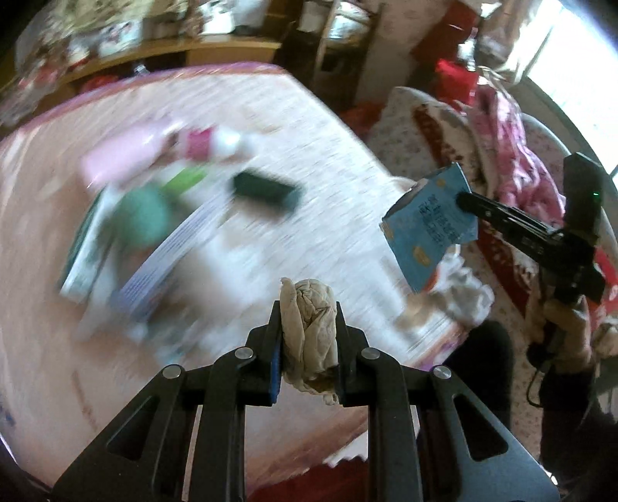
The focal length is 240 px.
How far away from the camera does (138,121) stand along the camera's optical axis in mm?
311

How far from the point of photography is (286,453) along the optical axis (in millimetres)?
158

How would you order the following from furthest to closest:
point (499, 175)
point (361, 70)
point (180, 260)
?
point (361, 70), point (499, 175), point (180, 260)

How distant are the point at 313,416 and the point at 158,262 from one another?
18.7cm

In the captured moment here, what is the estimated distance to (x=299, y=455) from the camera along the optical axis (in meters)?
0.159

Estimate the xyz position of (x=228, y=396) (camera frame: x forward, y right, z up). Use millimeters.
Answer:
(57, -22, -41)

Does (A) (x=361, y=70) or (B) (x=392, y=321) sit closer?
(B) (x=392, y=321)

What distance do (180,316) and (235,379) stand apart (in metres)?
0.136

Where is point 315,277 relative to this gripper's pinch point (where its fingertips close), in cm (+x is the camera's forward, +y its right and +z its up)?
(12.8, 1.1, 0.8)

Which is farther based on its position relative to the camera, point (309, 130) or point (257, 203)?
point (309, 130)

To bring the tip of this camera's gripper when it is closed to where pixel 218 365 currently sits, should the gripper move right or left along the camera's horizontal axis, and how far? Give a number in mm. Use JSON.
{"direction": "left", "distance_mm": 29}

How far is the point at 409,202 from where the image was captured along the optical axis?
19.9cm

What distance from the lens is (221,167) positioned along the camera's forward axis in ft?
0.991

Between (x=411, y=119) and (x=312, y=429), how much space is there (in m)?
1.023

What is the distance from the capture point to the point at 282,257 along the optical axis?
260 millimetres

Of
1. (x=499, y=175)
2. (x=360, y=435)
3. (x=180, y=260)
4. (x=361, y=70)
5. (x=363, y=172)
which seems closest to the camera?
(x=180, y=260)

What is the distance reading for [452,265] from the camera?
308mm

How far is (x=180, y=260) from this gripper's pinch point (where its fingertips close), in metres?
0.101

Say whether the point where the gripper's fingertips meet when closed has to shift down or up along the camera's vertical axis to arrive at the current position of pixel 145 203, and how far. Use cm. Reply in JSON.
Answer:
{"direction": "up", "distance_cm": 7.7}

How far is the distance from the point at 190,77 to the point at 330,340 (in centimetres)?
67.7

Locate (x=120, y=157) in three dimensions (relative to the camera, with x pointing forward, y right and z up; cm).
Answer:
(20.2, -21.9, 11.3)

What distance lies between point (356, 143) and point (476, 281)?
13.48 inches

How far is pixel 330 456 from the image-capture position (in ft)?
0.537

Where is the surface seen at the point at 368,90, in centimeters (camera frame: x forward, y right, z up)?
(133.1, 43.7, 112.8)

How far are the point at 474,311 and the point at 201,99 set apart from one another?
624 millimetres

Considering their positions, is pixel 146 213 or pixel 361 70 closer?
pixel 146 213

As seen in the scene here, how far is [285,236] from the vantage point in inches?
10.86
